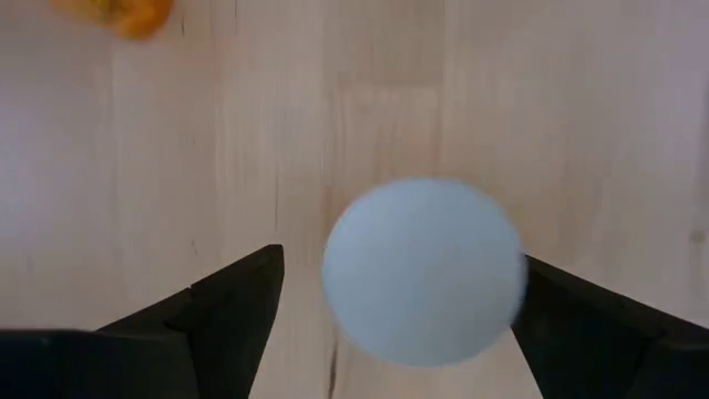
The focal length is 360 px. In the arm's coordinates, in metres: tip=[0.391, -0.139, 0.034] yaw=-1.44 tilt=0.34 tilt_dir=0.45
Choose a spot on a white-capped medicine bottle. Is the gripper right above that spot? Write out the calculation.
White-capped medicine bottle: at (422, 272)
Spot straight below the gripper: (390, 265)
Offset right in the image ≈ 0.008 m
Offset up in the image ≈ 0.004 m
Image right, in the arm's axes = (cos(yaw), sin(yaw)) = (cos(-1.44), sin(-1.44)) = (0.130, -0.991)
Image up, in the arm's axes = (-sin(yaw), cos(yaw)) = (0.991, 0.130)
Move = offset right · image right + offset up · image up = 0.008 · (0.130, -0.991) + 0.004 · (0.991, 0.130) = (0.005, -0.007) m
Goal = tip + move = (0.391, -0.139) + (0.005, -0.007) = (0.396, -0.146) m
Length of the move = √(0.005² + (-0.007)²) = 0.009 m
Lined up (within 0.02 m)? 0.009 < 0.02, so yes
